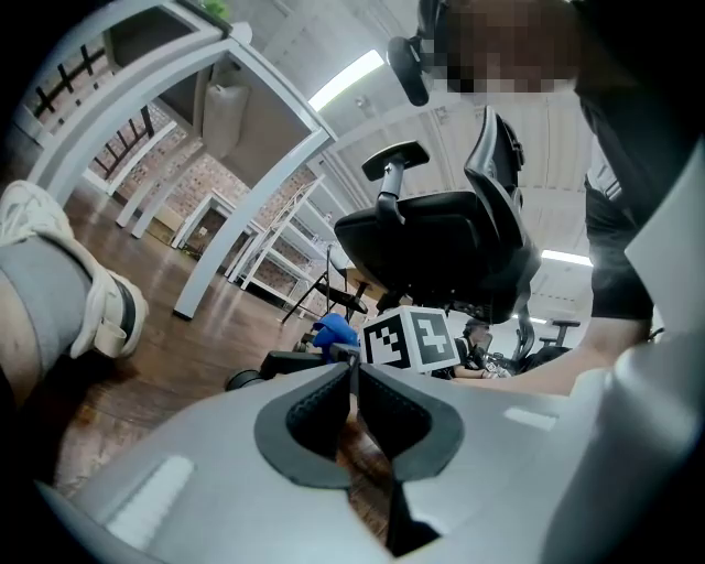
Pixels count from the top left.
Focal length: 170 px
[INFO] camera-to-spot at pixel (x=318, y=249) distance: 2.538 m
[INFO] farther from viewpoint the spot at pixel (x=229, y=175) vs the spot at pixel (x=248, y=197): the spot at pixel (x=229, y=175)
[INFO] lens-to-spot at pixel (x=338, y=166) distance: 2.875 m
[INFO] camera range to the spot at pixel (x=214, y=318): 0.454 m
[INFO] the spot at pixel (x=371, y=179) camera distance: 0.541 m
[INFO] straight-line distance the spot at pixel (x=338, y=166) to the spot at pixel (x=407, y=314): 3.571 m
